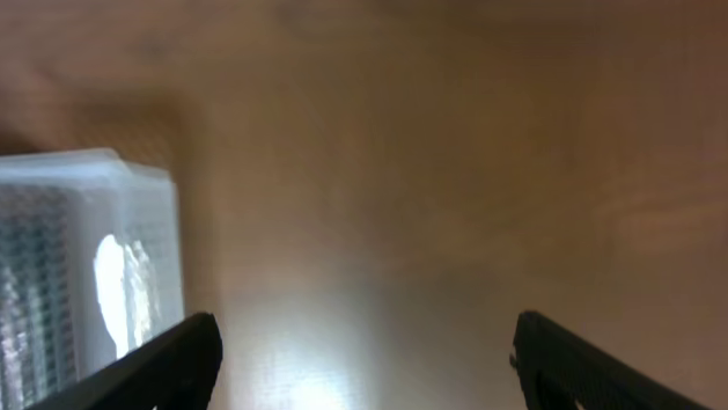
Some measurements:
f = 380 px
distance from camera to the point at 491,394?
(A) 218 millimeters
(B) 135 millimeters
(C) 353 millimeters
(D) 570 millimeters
C

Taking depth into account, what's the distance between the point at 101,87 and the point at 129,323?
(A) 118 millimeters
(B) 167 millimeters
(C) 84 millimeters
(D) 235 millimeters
D

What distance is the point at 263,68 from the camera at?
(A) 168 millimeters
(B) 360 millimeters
B

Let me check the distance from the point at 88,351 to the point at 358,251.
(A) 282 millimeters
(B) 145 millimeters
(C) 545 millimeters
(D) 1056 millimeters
A

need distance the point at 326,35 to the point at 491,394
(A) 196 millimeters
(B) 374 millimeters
B

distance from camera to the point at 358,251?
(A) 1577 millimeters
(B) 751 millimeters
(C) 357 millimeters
C

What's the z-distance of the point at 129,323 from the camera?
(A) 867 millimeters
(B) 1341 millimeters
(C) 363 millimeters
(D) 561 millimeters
C

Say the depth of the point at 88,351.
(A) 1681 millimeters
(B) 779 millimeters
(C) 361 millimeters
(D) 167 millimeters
C

